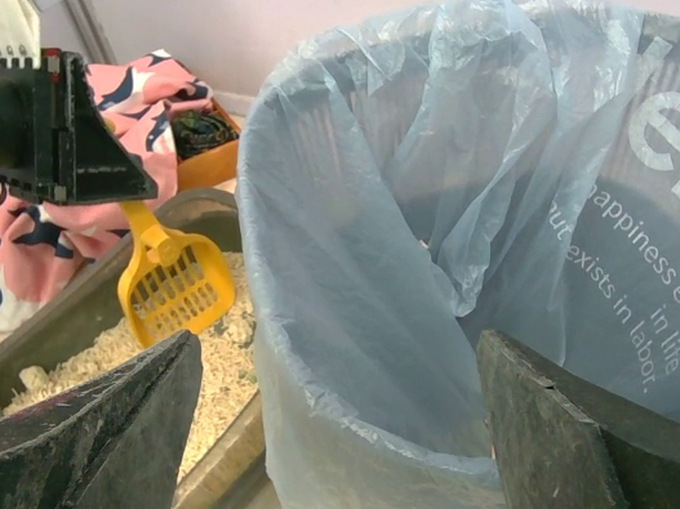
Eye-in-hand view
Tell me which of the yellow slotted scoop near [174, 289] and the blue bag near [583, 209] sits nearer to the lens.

The blue bag

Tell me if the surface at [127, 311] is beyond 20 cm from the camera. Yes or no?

Yes

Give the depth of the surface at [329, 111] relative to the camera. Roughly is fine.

29 cm

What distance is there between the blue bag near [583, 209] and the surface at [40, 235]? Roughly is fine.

54 cm

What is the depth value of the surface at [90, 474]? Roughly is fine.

9 cm

